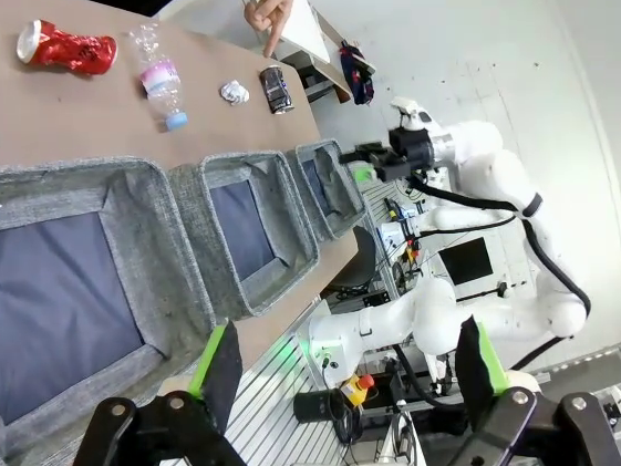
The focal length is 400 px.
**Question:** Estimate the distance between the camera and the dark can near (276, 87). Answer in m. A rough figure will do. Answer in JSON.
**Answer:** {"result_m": 0.91}

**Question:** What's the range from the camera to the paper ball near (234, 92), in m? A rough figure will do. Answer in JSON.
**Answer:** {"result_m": 0.75}

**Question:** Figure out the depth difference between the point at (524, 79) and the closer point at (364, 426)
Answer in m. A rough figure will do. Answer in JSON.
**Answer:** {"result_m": 1.98}

